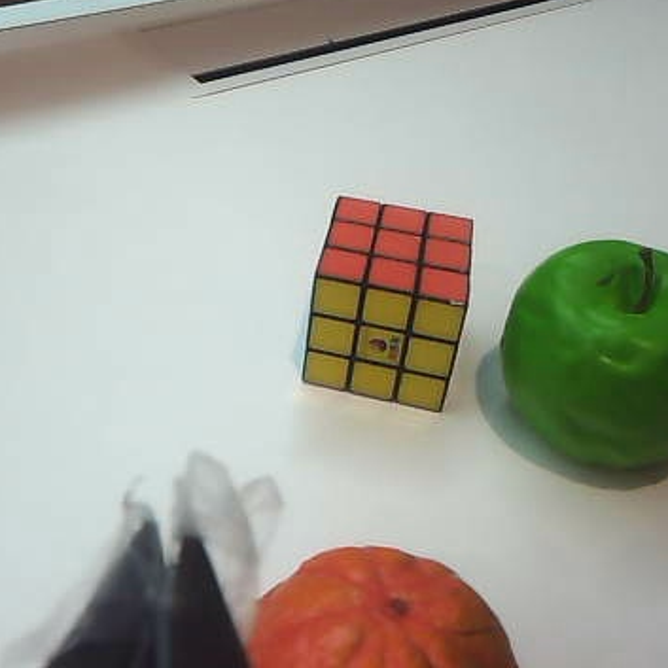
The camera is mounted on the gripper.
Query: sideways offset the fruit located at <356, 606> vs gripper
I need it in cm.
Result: 3.4 centimetres to the right, approximately.
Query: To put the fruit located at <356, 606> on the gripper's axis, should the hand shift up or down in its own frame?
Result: Move down.
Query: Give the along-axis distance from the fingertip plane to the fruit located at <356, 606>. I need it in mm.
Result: About 67 millimetres.
